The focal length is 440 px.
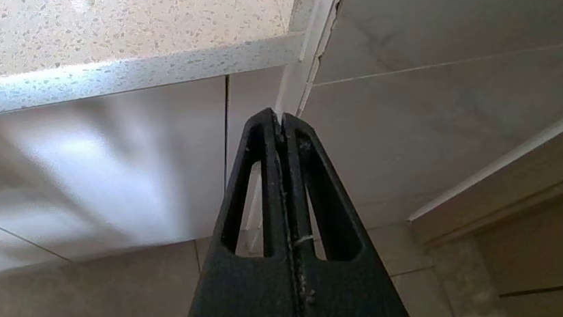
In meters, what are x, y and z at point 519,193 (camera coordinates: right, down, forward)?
(0.463, 0.068, 0.916)

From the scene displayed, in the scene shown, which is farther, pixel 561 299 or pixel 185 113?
pixel 561 299

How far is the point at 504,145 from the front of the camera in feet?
2.62

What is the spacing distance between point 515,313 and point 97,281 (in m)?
1.09

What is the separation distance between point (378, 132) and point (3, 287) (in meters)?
1.06

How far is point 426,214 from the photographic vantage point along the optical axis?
126.9cm

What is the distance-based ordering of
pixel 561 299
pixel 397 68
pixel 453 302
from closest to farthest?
pixel 397 68, pixel 561 299, pixel 453 302

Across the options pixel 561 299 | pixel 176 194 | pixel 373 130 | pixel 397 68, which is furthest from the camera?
pixel 561 299

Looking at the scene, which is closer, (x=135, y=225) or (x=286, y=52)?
(x=286, y=52)

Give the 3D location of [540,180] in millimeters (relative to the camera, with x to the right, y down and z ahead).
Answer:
(471, 40, 856)

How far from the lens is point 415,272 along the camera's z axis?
1.27m

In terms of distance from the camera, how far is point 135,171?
1.843ft

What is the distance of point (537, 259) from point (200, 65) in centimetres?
100.7

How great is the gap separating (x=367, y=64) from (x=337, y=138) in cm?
16.9

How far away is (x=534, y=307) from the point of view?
111.5 cm

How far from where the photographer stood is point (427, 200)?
3.832 feet

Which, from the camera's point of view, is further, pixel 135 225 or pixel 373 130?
pixel 135 225

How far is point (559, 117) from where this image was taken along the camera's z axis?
71.8 centimetres

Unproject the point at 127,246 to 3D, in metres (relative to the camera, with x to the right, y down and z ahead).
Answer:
(-0.381, 0.214, 1.034)

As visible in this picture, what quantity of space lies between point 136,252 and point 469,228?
850 mm

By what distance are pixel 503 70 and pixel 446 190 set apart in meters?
0.67

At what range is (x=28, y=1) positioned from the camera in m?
0.31

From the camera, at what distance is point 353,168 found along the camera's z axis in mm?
680
